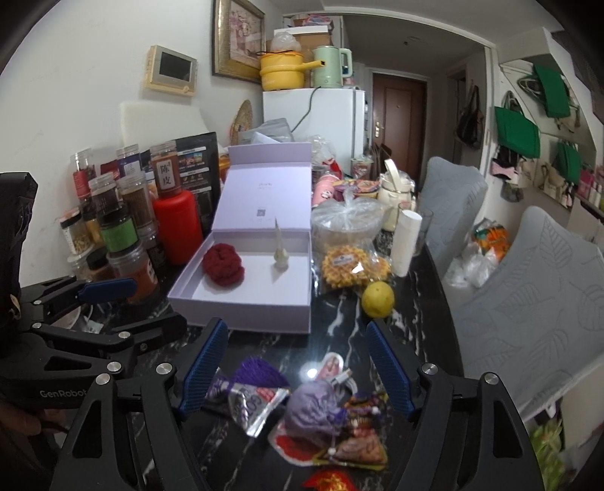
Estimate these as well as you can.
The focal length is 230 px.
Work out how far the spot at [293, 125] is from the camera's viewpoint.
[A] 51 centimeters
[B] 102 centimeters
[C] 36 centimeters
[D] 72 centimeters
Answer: [B]
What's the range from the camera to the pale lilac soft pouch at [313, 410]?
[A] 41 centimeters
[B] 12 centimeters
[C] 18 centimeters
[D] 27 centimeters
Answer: [C]
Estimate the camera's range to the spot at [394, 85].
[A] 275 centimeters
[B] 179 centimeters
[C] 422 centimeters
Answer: [A]
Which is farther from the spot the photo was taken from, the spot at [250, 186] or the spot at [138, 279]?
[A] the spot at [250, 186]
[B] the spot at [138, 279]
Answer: [A]
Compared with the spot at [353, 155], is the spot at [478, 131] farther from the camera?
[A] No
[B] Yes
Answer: [B]
